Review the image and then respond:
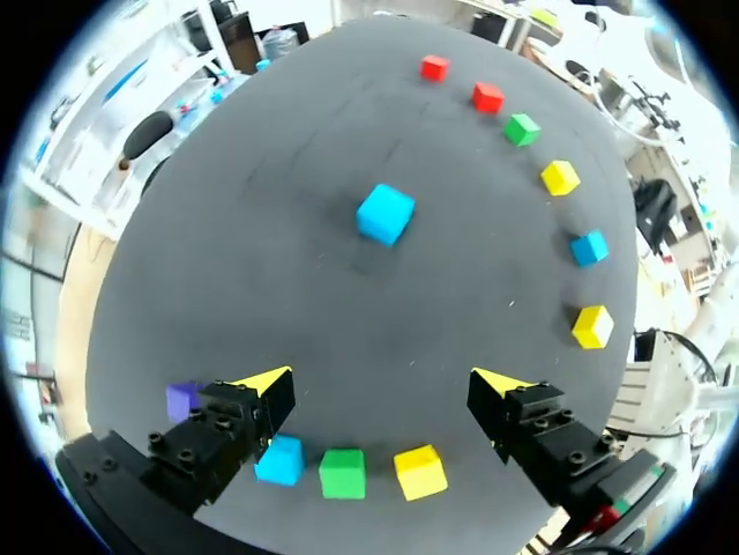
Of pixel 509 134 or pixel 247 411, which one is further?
pixel 509 134

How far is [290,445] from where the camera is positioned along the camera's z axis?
146 mm

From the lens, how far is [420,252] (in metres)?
0.194

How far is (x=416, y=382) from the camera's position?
0.172 m

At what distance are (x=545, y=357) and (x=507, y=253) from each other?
104 mm

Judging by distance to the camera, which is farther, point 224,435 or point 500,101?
point 500,101

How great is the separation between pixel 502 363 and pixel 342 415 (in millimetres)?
136

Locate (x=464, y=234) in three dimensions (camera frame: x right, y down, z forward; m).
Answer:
(0.073, -0.042, 0.200)

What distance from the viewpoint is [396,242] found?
0.642 ft

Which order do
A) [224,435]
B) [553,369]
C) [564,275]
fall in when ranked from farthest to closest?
1. [564,275]
2. [553,369]
3. [224,435]

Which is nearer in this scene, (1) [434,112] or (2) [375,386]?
(2) [375,386]

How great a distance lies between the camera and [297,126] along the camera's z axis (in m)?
0.223

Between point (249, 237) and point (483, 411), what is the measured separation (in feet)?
0.699

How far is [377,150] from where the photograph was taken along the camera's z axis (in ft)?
0.709

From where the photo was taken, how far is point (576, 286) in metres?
0.194

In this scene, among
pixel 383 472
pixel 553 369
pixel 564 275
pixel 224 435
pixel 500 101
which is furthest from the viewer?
pixel 500 101

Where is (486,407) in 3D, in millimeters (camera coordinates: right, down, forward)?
(41, 48, 79)

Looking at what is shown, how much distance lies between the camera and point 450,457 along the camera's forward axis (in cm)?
15.8

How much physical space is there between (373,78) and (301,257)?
275 mm

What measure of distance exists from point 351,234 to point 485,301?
0.124 meters

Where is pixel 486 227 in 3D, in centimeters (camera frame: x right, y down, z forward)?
(9.7, -5.0, 20.2)

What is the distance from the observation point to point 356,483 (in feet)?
0.413

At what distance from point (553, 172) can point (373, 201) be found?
210mm
